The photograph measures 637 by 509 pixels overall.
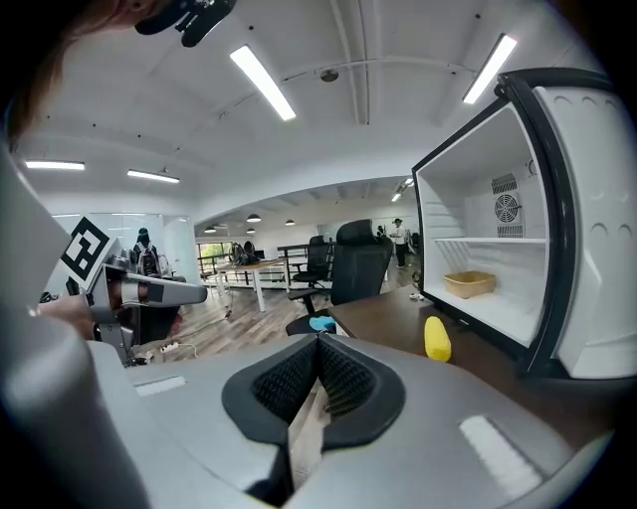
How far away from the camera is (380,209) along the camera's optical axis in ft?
14.667

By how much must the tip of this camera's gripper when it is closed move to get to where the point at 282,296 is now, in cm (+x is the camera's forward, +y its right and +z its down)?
(288.9, -74.5, 78.5)

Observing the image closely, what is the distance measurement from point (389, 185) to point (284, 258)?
386.0cm

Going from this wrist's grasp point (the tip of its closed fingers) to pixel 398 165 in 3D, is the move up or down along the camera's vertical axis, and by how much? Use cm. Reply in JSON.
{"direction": "up", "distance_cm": 182.4}

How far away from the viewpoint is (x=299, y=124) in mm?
2659

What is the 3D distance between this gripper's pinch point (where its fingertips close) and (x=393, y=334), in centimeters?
34.3

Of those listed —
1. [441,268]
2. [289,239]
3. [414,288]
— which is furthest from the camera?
[289,239]

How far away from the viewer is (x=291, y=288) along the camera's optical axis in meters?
3.332

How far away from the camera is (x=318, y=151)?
2.813 m

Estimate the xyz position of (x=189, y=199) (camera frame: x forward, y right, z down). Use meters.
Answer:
(3.904, -4.278, -1.893)

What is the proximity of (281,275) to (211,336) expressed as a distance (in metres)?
2.217

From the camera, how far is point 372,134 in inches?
97.97

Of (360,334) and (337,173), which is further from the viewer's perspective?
(337,173)

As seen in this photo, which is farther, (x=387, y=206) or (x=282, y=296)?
(x=387, y=206)

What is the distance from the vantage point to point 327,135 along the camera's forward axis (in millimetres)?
2682

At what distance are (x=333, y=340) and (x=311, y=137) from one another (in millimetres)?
3746

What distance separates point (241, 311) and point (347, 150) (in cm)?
369.4

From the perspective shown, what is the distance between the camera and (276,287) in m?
3.538

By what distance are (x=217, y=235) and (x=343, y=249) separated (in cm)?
582.9

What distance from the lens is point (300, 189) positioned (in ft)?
10.008

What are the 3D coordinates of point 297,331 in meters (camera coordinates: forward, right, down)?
(0.932, -0.143, 0.501)

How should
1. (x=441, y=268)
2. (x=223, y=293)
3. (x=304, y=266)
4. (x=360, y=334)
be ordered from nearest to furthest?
1. (x=360, y=334)
2. (x=441, y=268)
3. (x=223, y=293)
4. (x=304, y=266)

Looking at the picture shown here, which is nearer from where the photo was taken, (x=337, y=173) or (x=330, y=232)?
(x=337, y=173)

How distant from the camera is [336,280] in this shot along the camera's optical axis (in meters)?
1.193

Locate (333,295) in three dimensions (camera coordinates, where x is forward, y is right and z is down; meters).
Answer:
(1.208, 0.125, 0.326)

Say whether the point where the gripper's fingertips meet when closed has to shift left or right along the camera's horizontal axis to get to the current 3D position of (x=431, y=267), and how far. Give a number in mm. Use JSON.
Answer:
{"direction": "right", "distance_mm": 400}

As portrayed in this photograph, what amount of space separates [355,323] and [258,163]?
156.69 inches
